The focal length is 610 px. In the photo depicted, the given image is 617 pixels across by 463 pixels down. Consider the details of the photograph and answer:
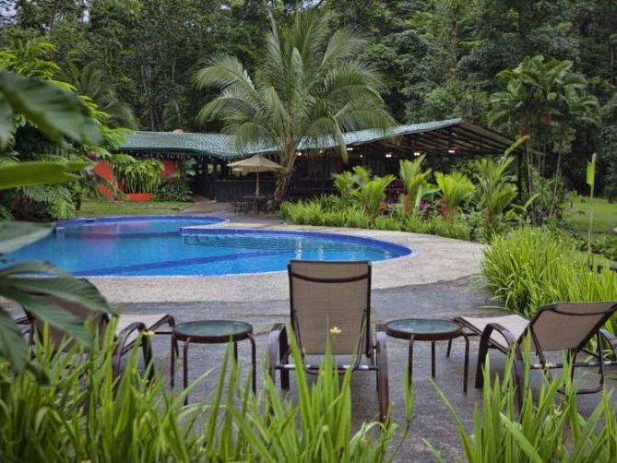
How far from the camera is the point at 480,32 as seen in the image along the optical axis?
2624cm

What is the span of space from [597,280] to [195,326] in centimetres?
315

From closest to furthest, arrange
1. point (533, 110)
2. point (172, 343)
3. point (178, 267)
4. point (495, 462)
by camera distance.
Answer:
point (495, 462) < point (172, 343) < point (178, 267) < point (533, 110)

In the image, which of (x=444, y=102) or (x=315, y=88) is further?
(x=444, y=102)

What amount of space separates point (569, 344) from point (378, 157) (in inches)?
824

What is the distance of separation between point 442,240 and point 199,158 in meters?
17.6

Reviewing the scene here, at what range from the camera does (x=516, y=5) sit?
24866mm

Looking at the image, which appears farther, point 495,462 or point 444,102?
point 444,102

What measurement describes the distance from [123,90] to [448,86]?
56.1 feet

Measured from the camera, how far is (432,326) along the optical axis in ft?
12.5

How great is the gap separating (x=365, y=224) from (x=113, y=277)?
874cm

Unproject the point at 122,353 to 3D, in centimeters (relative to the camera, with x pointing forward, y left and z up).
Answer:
(319, 98, -64)

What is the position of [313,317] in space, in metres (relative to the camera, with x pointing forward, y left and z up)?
(3.60, -0.03, -0.51)

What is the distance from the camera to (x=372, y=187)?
52.2ft

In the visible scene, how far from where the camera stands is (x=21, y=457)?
188 centimetres

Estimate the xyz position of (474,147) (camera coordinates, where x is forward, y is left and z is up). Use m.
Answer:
(20.71, -5.66, 2.88)

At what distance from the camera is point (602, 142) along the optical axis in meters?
19.9

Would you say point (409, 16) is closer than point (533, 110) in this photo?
No

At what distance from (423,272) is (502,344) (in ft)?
14.9

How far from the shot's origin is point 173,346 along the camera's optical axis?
11.4 ft

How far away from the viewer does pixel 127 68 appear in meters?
32.2

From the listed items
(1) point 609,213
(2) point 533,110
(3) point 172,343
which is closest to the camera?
(3) point 172,343

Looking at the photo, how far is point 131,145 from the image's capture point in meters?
24.9
